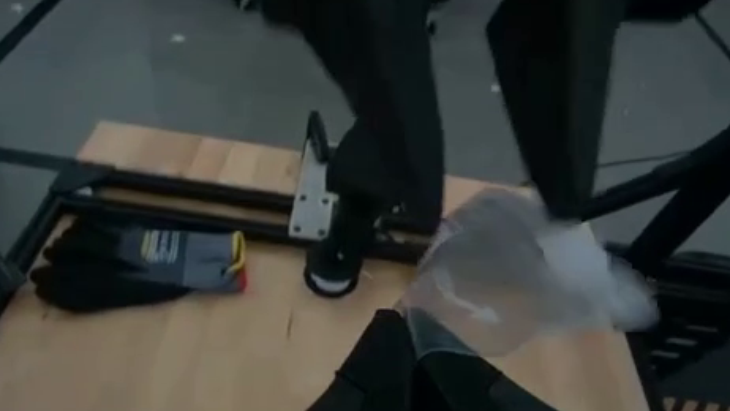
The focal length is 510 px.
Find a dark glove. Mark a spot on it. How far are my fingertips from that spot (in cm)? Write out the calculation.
Where the fingertips would meet: pixel (404, 331), depth ≈ 11.0 cm
Dark glove: pixel (127, 266), depth ≈ 57.2 cm
Forward = object depth − fingertip depth = 57.2 − 11.0 = 46.2 cm
Right of the fingertips ≈ -26.8 cm
Down from the fingertips ≈ 0.8 cm
Distance = √(forward² + right² + down²) = √(46.2² + (-26.8)² + 0.8²) = 53.4 cm
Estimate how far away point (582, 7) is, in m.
0.11
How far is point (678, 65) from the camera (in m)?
2.96
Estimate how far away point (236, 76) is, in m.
2.16
